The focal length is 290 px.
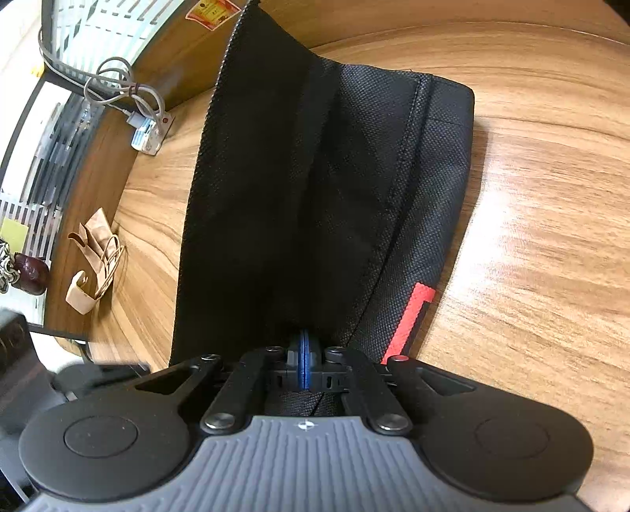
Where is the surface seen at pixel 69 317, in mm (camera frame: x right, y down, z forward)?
(-615, 110, 616)

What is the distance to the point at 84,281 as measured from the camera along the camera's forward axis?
56.3 cm

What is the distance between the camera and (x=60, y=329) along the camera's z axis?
1.975 ft

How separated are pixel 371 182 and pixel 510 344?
0.371 ft

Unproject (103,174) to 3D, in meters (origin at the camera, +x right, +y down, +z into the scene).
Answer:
(-0.510, -0.260, 0.620)

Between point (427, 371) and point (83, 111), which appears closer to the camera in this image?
point (427, 371)

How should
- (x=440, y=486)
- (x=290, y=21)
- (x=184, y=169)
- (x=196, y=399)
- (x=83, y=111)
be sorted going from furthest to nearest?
(x=83, y=111), (x=184, y=169), (x=290, y=21), (x=196, y=399), (x=440, y=486)

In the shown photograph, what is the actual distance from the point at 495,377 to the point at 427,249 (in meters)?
0.074

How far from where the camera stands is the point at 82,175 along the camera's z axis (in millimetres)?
580

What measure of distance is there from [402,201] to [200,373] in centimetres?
12.9

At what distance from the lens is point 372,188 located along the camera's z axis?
158mm

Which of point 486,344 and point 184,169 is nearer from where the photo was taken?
point 486,344

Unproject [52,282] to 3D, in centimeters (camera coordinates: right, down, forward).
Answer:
(-63.4, 1.8, 57.1)

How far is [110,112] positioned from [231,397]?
84.2 cm

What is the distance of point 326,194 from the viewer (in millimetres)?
165

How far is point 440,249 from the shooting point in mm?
140

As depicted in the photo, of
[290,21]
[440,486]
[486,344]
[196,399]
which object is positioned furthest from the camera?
[290,21]

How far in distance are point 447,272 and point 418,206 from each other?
0.127ft

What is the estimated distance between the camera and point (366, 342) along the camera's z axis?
0.511 ft

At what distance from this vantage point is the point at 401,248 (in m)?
0.151

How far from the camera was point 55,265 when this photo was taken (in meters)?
0.569

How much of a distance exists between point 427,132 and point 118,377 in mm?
240

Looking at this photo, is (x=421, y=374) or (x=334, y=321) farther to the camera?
(x=334, y=321)
